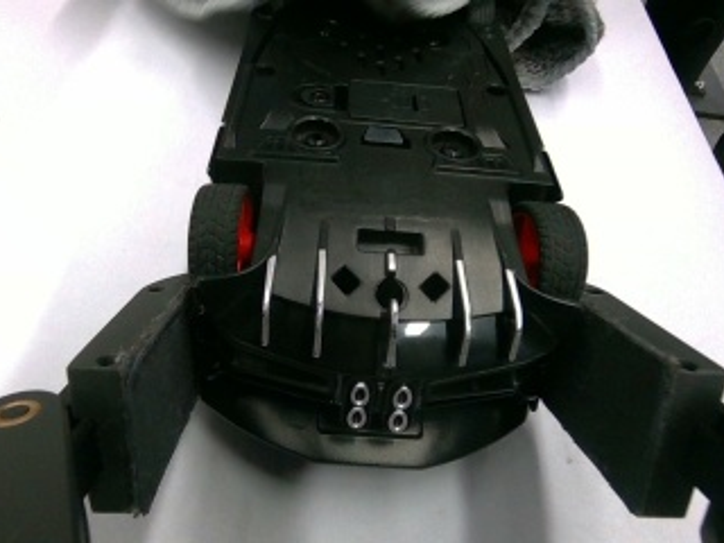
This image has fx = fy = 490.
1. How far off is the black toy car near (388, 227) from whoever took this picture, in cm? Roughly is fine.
8 centimetres
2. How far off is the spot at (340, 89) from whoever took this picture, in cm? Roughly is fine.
10 centimetres
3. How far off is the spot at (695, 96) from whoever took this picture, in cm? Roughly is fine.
119 centimetres
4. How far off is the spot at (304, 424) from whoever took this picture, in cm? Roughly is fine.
8 centimetres
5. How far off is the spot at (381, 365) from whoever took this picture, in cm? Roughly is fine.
7 centimetres
